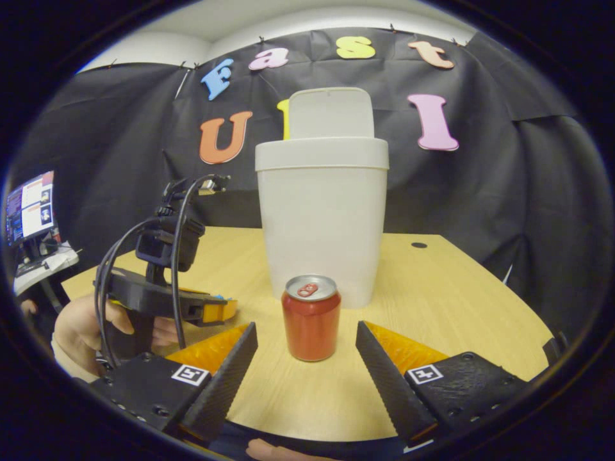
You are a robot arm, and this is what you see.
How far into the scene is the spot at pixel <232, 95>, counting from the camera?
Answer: 78.5 cm
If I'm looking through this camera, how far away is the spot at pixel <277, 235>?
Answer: 30.9 cm
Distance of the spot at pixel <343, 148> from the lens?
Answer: 24.4 cm
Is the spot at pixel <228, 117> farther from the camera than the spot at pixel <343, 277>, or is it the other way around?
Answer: the spot at pixel <228, 117>
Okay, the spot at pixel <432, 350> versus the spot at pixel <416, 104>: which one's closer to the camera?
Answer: the spot at pixel <432, 350>
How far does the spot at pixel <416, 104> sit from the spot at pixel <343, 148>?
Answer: 66.7 cm
